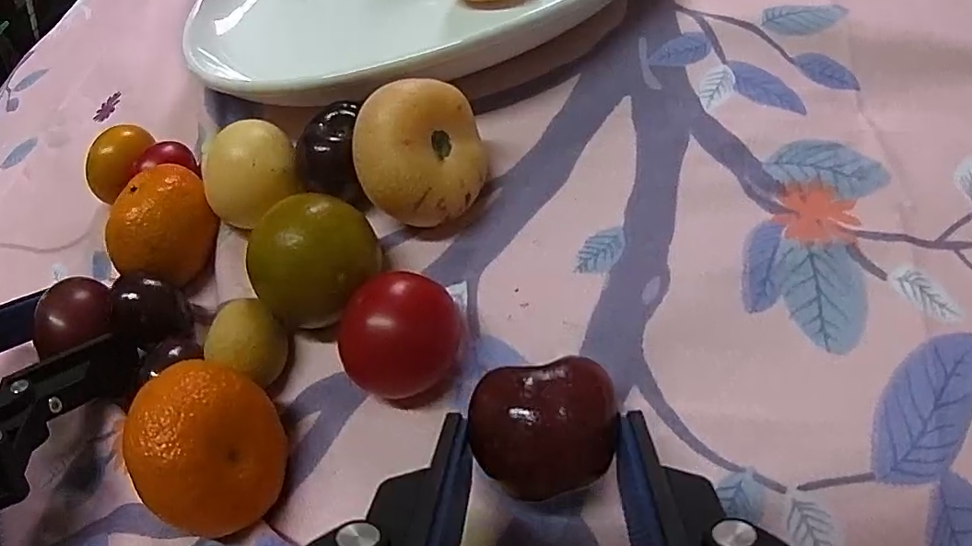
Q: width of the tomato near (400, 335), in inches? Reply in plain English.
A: The breadth of the tomato near (400, 335) is about 1.3 in.
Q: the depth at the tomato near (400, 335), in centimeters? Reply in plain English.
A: Seen from the camera, the tomato near (400, 335) lies at a depth of 13.3 cm.
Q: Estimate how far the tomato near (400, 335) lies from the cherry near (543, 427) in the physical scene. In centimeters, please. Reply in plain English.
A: The actual distance between the cherry near (543, 427) and the tomato near (400, 335) is close to 4.3 cm.
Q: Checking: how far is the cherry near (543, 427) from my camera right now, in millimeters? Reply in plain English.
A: Along the camera's viewing axis, the cherry near (543, 427) is 113 mm out.
